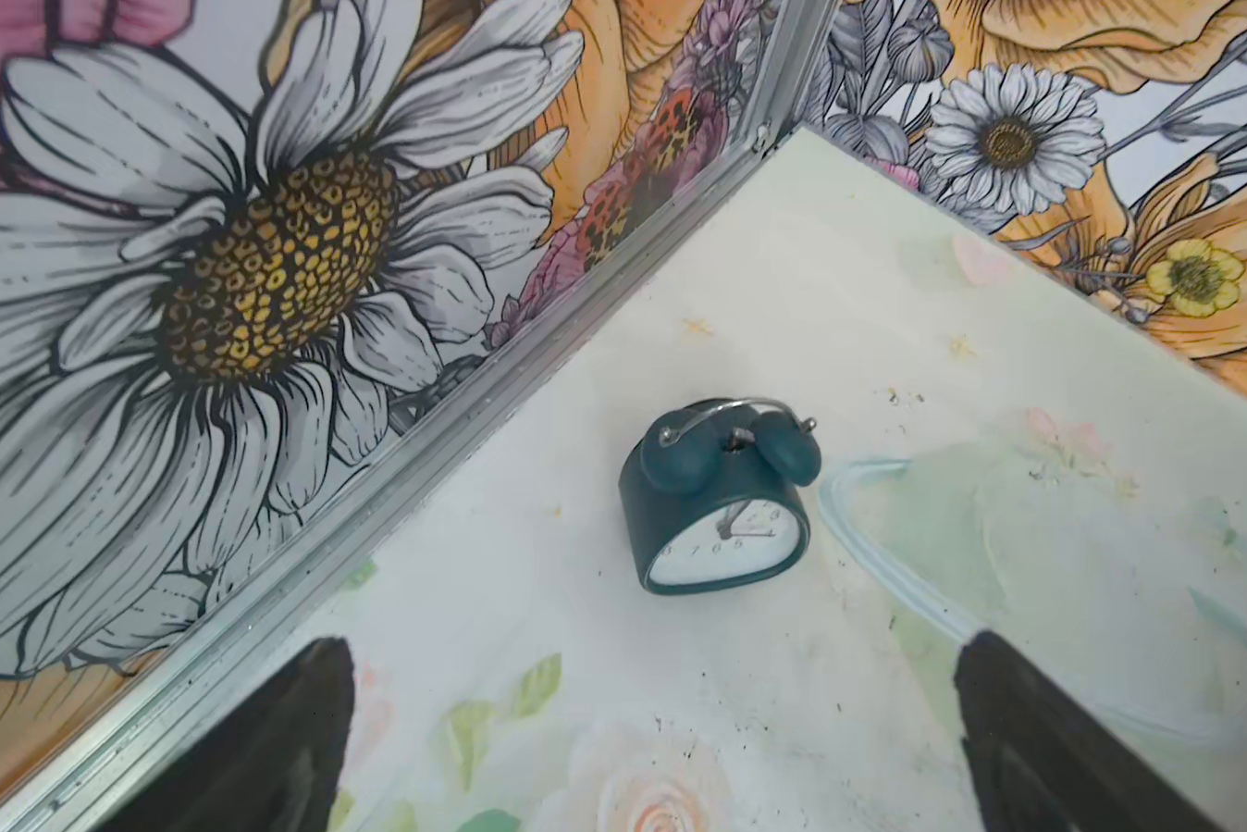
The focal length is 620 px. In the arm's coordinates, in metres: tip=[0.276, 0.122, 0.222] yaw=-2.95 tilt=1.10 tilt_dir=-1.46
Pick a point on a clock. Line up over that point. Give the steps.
Clock: pixel (716, 496)
Where the gripper would land: (581, 757)
Gap right in the picture ≈ 0.050 m
Gap up in the picture ≈ 0.090 m
Picture right, in the arm's axes = (cos(yaw), sin(yaw)) = (cos(-2.95), sin(-2.95)) = (-0.982, -0.190)
Picture up, in the arm's axes = (-sin(yaw), cos(yaw)) = (0.190, -0.982)
Move = gap right · picture right + gap up · picture up = 0.050 · (-0.982, -0.190) + 0.090 · (0.190, -0.982) = (-0.032, -0.098) m
Goal = tip + move = (0.276, 0.122) + (-0.032, -0.098) = (0.244, 0.024) m
Length of the move = √((-0.032)² + (-0.098)²) = 0.103 m
Lined up before the move (within 0.02 m)? 0.103 ≥ 0.02, so no
